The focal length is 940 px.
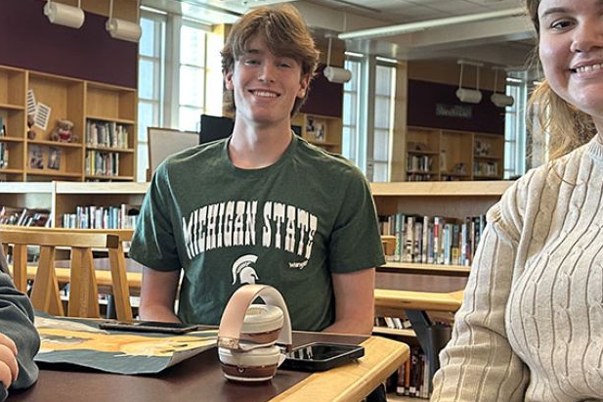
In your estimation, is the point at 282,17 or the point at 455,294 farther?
the point at 455,294

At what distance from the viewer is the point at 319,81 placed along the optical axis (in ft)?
43.7

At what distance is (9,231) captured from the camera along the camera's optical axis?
94.4 inches

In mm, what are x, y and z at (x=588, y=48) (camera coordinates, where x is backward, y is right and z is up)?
(-1249, 361, 191)

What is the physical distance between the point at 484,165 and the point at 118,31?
837cm

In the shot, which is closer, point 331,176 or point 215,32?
point 331,176

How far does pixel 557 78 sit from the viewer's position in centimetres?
131

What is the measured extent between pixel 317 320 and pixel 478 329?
686 mm

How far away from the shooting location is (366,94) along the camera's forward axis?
14.0 metres

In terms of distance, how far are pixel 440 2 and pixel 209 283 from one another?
10370mm

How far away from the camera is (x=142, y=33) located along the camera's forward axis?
34.2ft

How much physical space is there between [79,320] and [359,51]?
12314 millimetres

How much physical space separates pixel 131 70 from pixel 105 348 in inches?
388

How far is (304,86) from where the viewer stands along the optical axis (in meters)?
2.16

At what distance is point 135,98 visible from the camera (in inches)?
427

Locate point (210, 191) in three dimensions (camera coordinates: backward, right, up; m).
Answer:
(-2.04, -0.20, 0.02)

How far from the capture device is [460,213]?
569 centimetres

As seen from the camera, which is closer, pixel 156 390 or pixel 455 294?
pixel 156 390

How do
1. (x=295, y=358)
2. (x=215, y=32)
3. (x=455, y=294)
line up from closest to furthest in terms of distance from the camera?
(x=295, y=358), (x=455, y=294), (x=215, y=32)

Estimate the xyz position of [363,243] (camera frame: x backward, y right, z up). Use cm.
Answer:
(-204, 13, -9)

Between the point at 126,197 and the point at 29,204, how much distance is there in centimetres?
106

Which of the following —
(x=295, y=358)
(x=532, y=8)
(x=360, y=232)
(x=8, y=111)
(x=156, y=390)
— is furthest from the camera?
(x=8, y=111)

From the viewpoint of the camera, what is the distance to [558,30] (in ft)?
4.26
